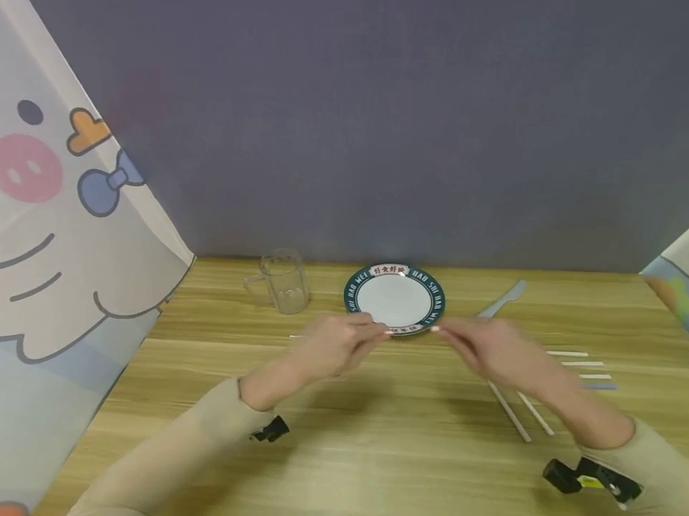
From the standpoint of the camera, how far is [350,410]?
1.611 ft

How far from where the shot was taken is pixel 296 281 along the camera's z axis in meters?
0.611

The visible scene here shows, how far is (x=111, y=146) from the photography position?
512 millimetres

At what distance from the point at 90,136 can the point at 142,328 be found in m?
0.377

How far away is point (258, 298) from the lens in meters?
0.610

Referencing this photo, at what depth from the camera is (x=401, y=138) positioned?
2.407 feet

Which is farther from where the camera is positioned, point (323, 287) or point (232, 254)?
point (232, 254)

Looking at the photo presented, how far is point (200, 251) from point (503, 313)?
676mm

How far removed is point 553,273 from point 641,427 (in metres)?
0.458

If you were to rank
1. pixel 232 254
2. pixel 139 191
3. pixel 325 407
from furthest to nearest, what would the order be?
pixel 232 254 > pixel 139 191 > pixel 325 407

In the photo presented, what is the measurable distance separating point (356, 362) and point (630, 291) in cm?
63.4

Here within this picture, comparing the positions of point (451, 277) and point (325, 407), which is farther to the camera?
point (451, 277)

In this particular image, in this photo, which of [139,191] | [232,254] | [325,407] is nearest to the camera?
[325,407]

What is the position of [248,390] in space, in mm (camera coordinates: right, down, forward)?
(-105, 160, 354)

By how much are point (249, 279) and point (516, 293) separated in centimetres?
52.8

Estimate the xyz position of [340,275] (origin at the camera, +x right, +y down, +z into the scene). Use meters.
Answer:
(-0.008, 0.044, 0.714)

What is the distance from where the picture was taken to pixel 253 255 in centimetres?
76.9

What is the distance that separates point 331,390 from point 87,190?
1.609 feet

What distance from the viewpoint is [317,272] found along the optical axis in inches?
28.24

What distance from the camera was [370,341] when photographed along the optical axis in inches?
15.44

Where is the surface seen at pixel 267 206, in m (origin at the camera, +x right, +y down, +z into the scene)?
(-0.175, -0.129, 0.731)

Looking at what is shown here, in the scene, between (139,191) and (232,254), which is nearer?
(139,191)

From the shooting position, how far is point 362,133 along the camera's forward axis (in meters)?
0.713
